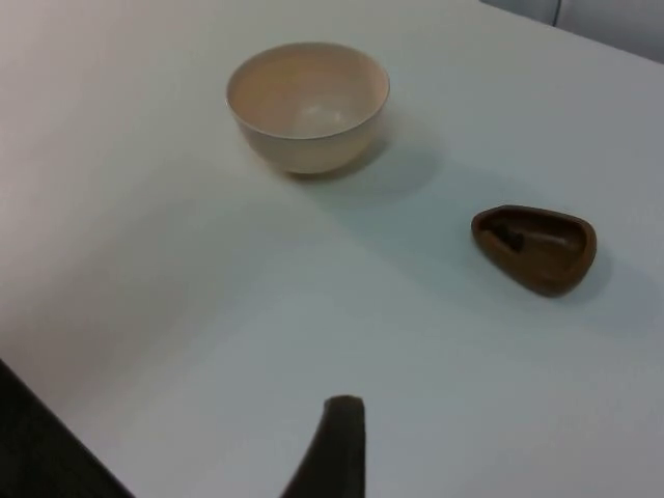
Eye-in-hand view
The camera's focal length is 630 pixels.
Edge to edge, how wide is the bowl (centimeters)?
13.4
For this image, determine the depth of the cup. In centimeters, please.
50.9
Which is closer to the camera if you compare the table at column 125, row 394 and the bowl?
table
